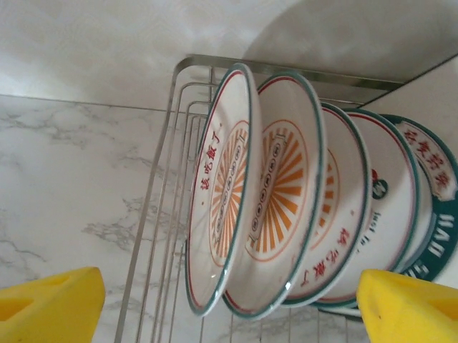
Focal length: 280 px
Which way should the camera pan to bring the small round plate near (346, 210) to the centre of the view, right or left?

right

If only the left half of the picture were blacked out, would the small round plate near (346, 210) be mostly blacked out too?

no

